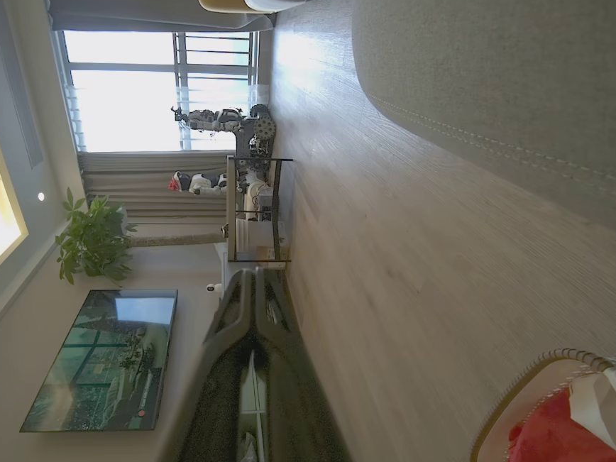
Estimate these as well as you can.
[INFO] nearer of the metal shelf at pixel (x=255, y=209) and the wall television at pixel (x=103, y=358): the wall television
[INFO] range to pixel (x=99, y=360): 2.16 meters
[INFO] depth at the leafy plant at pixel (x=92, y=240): 2.95 meters
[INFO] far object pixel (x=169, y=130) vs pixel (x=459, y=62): pixel (x=169, y=130)
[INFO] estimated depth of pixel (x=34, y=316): 2.53 meters
